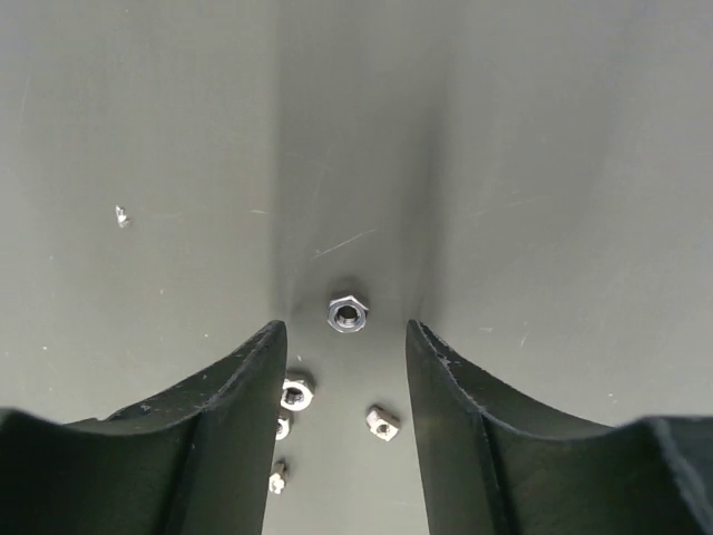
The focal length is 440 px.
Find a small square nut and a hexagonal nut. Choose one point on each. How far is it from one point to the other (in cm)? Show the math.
Small square nut: at (382, 422), depth ≈ 16.9 cm
Hexagonal nut: at (348, 312), depth ≈ 15.3 cm
Offset across the image ≈ 4.6 cm
Depth offset = 16.9 - 15.3 = 1.6 cm
Straight-line distance = sqrt(offset across the image^2 + depth offset^2) = sqrt(4.6^2 + 1.6^2) = 4.9 cm
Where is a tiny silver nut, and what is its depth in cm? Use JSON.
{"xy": [279, 476], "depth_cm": 18.5}
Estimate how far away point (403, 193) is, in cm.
13.4
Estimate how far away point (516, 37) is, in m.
0.11
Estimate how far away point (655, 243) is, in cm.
13.5
